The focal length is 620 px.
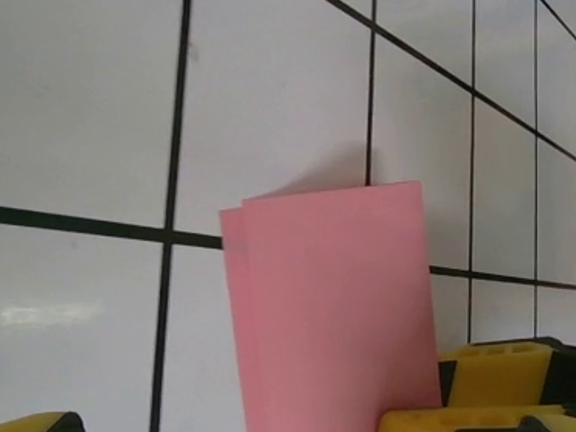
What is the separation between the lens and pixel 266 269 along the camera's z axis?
0.203 m

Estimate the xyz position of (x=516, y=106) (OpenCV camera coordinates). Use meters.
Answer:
(0.143, -0.069, 0.384)

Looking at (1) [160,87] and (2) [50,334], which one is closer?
(2) [50,334]

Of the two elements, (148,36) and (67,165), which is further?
(148,36)

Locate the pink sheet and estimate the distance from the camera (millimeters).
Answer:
(326,355), 218 millimeters

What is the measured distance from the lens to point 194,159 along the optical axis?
18.3 cm

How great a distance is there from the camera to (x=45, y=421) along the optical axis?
0.085 meters

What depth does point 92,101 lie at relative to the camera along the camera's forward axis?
15.8 centimetres

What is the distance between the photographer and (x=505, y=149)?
1.206 feet

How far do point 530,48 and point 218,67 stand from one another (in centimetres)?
29.2

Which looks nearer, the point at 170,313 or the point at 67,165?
the point at 67,165

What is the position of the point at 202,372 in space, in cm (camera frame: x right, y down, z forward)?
(-2.5, 4.6, 18.2)

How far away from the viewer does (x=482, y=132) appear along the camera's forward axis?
0.343 m

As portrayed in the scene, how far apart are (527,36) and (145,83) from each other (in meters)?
0.320

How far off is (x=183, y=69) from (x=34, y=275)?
7.4cm

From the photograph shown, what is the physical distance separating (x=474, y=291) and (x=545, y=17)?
0.229m

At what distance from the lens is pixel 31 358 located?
143mm

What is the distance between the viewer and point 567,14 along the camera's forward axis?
476 millimetres
